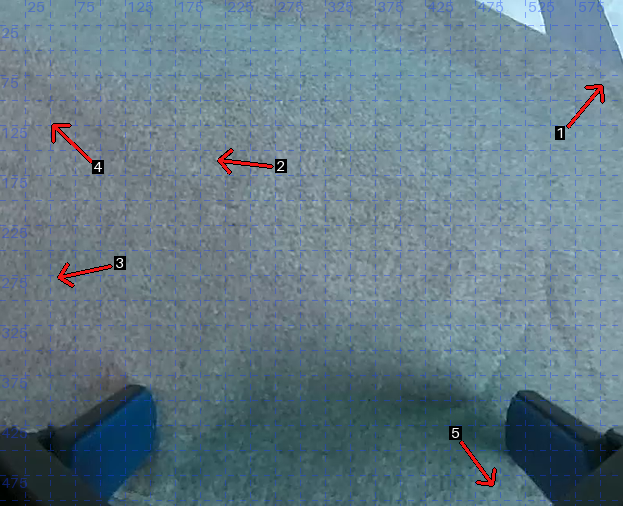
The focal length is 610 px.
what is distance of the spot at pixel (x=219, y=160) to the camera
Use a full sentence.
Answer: The spot at pixel (x=219, y=160) lies at roughly 19.2 cm from the camera.
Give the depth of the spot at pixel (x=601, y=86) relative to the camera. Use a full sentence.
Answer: Measured from the camera, the spot at pixel (x=601, y=86) is 26.4 cm away.
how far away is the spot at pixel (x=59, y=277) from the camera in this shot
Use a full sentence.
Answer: Judging by eye, the spot at pixel (x=59, y=277) is 16.7 cm from the camera.
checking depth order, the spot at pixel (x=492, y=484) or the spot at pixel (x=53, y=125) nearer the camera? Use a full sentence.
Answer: Between the spot at pixel (x=492, y=484) and the spot at pixel (x=53, y=125), the one that comes first in depth is the spot at pixel (x=492, y=484).
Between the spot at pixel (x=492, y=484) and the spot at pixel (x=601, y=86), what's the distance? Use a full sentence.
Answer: A straight line from the spot at pixel (x=492, y=484) to the spot at pixel (x=601, y=86) would be 20.4 cm long.
